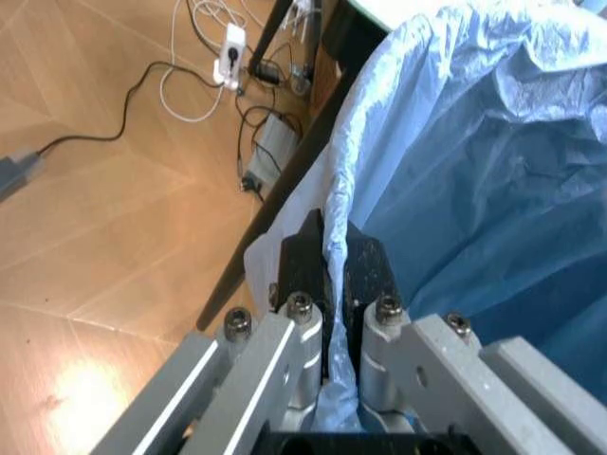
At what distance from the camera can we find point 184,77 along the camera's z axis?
1.115 meters

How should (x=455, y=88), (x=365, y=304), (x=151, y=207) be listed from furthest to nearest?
(x=151, y=207) > (x=455, y=88) > (x=365, y=304)

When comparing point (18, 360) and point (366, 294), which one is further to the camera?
point (18, 360)

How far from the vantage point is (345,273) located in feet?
0.314

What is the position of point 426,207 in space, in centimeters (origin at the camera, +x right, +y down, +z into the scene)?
(8.1, -1.1, 20.1)

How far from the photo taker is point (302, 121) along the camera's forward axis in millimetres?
1315

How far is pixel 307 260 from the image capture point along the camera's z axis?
10.1cm

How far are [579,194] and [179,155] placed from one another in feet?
3.283

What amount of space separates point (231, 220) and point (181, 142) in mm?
258

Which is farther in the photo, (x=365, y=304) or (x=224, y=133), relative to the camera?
(x=224, y=133)

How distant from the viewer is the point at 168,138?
3.252ft

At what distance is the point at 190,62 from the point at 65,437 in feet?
3.137

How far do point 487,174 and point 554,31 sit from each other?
0.205 feet

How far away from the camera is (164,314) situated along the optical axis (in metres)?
0.801

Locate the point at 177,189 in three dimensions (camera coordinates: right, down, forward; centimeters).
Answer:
(-38.8, -9.2, 94.6)

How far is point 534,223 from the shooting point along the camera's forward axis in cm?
18.8

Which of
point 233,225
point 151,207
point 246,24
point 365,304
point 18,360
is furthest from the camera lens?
point 246,24

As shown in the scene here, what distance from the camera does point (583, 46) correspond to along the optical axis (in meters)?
0.140

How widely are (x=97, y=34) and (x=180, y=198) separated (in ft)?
1.706

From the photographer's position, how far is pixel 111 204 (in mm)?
836

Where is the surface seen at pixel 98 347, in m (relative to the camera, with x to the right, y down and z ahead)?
(-0.478, 0.208, 0.707)

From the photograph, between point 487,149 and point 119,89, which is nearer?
point 487,149

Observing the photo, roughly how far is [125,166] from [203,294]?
365mm
